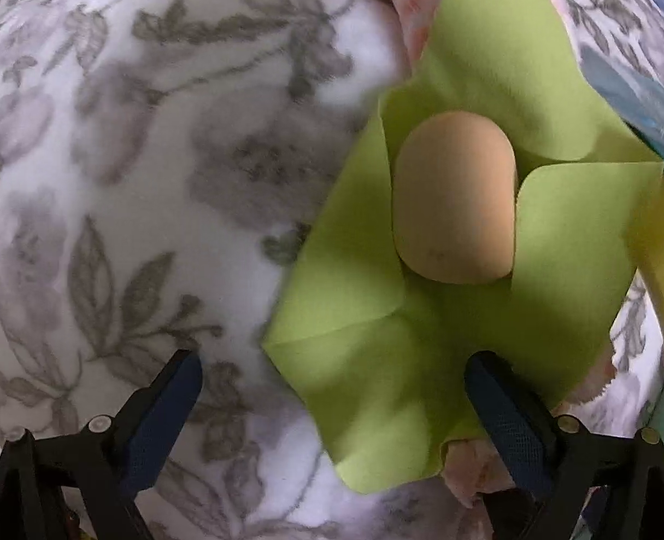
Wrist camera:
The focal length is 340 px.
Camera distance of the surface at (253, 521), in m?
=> ~0.110 m
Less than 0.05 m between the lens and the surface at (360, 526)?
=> No
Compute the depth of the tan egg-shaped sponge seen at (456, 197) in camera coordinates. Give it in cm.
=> ~7.7 cm
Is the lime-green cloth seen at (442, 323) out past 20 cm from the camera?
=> No
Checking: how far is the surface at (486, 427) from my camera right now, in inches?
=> ~3.4 in
